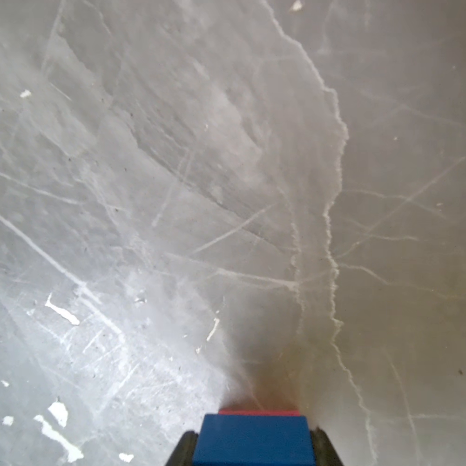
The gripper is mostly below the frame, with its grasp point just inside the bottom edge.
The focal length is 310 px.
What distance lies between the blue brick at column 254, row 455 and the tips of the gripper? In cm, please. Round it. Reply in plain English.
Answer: Straight-line range from the fingertips to the blue brick at column 254, row 455: 2 cm.
